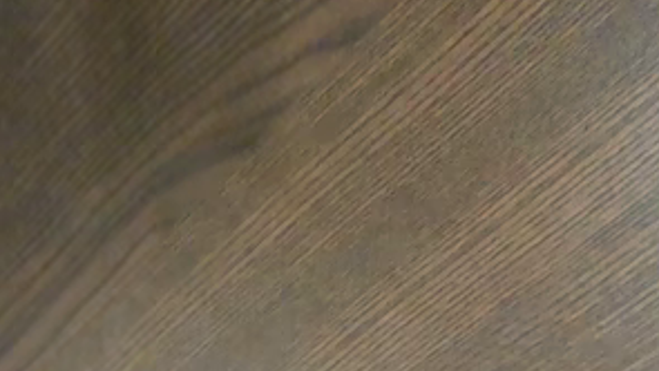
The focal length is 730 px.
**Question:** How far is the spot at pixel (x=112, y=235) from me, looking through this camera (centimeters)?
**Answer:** 27.2 cm

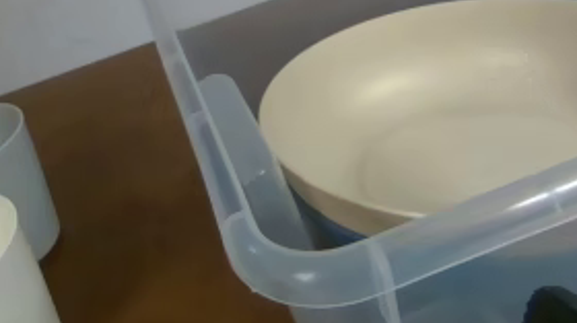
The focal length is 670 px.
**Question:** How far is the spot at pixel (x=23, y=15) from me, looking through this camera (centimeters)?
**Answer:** 55.9 cm

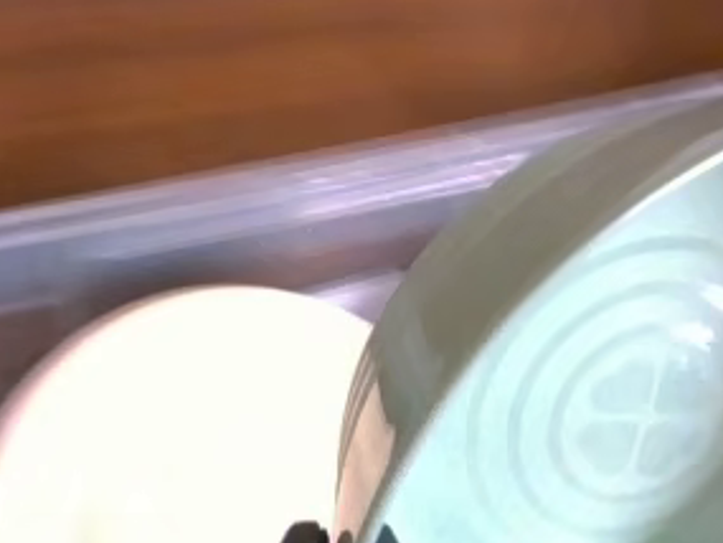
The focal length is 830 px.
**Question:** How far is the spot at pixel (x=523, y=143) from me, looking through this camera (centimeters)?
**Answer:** 46.6 cm

